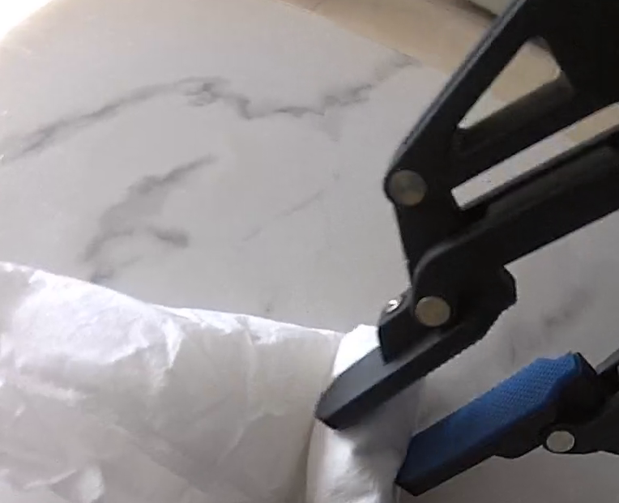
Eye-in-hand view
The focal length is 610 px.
1. I'm trying to tell which is farther from the camera, the point at (376, 22) or the point at (265, 464).
(A) the point at (376, 22) (B) the point at (265, 464)
A
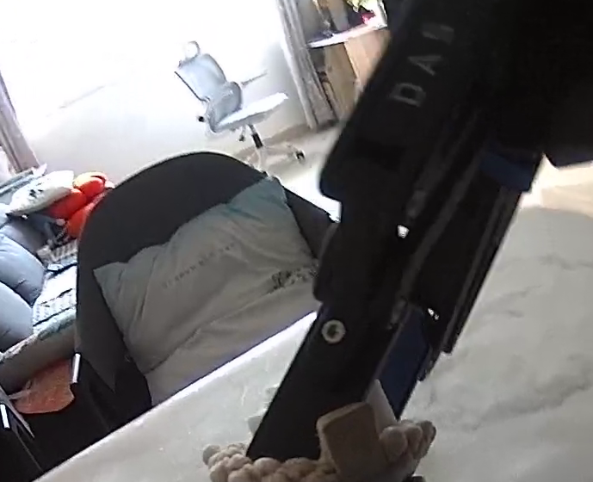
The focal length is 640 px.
2. I'm trying to tell which is farther from the camera, the point at (126, 274) or the point at (26, 126).
(A) the point at (126, 274) (B) the point at (26, 126)
B
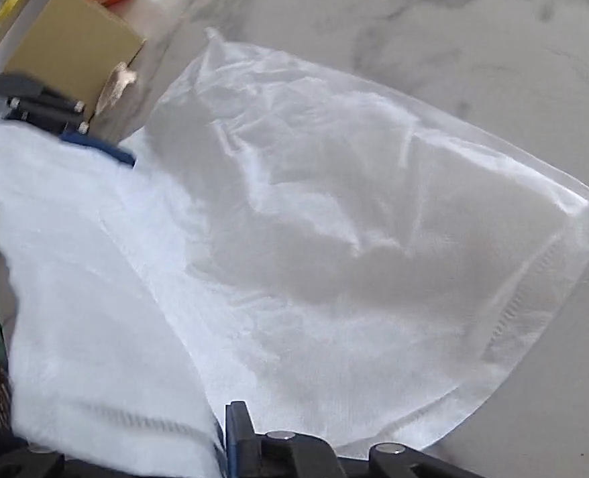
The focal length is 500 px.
3. I'm trying to tell which is farther from the camera, the point at (248, 324) or the point at (547, 184).
(A) the point at (248, 324) (B) the point at (547, 184)
A
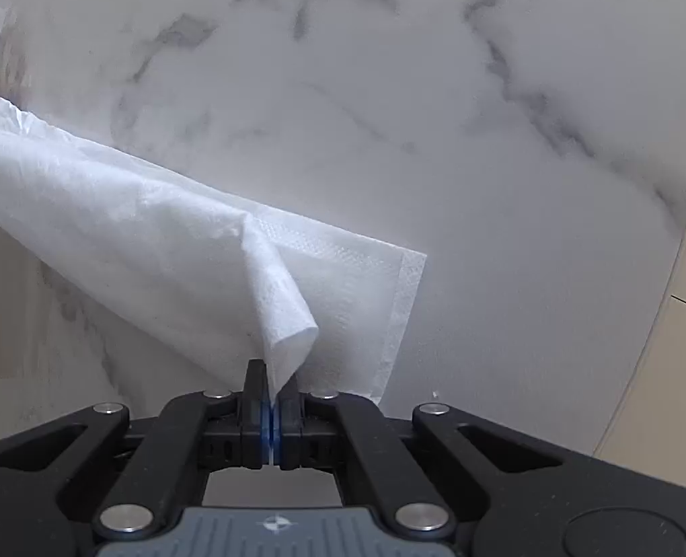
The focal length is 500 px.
4. I'm trying to tell which is farther from the camera, the point at (81, 379) or the point at (648, 296).
(A) the point at (81, 379) (B) the point at (648, 296)
A
